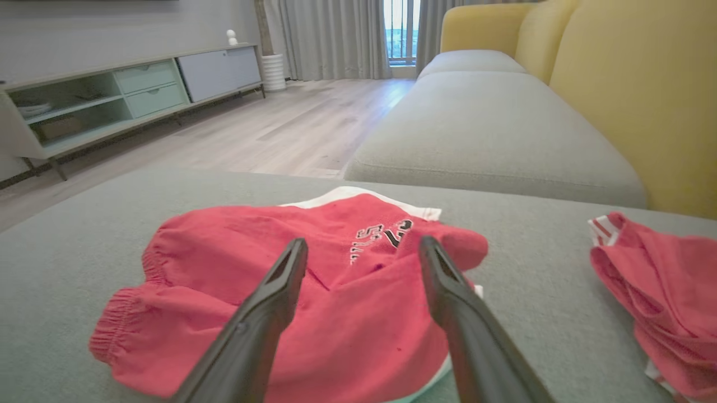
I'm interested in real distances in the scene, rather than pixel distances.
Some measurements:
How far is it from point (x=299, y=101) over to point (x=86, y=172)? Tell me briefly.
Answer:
About 1.71 m.
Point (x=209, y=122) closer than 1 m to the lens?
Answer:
no
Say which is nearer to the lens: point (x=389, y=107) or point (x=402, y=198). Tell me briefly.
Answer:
Closer: point (x=402, y=198)
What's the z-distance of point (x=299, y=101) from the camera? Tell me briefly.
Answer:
Estimated at 2.61 m.
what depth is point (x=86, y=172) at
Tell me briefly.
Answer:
That's 1.55 m.
